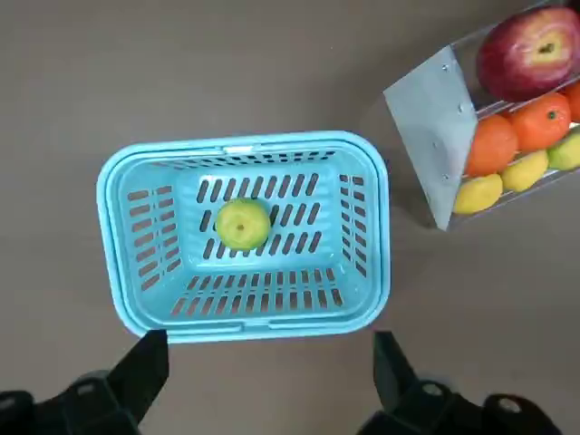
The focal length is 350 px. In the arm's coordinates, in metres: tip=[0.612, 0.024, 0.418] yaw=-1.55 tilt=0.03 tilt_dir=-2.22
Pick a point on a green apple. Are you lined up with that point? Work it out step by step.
Green apple: pixel (242, 222)
Where the gripper would land: (284, 216)
Gap right in the image ≈ -0.060 m
Gap up in the image ≈ 0.000 m
Image right, in the arm's axes = (cos(yaw), sin(yaw)) = (cos(-1.55), sin(-1.55)) = (0.021, -1.000)
Image up, in the arm's axes = (-sin(yaw), cos(yaw)) = (1.000, 0.021)
Move = gap right × image right + gap up × image up = -0.060 × (0.021, -1.000) + 0.000 × (1.000, 0.021) = (-0.001, 0.060) m
New position = tip + move = (0.612, 0.024) + (-0.001, 0.060) = (0.611, 0.084) m
Distance to move = √((-0.001)² + 0.060²) = 0.060 m
Lined up (within 0.02 m)? 0.060 ≥ 0.02, so no
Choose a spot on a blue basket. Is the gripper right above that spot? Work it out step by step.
Blue basket: pixel (317, 280)
Where the gripper would land: (284, 216)
Gap right in the image ≈ 0.049 m
Gap up in the image ≈ -0.089 m
Image right, in the arm's axes = (cos(yaw), sin(yaw)) = (cos(-1.55), sin(-1.55)) = (0.021, -1.000)
Image up, in the arm's axes = (-sin(yaw), cos(yaw)) = (1.000, 0.021)
Move = gap right × image right + gap up × image up = 0.049 × (0.021, -1.000) + (-0.089) × (1.000, 0.021) = (-0.088, -0.051) m
New position = tip + move = (0.612, 0.024) + (-0.088, -0.051) = (0.524, -0.027) m
Distance to move = √((-0.088)² + (-0.051)²) = 0.102 m
Lined up (within 0.02 m)? 0.102 ≥ 0.02, so no
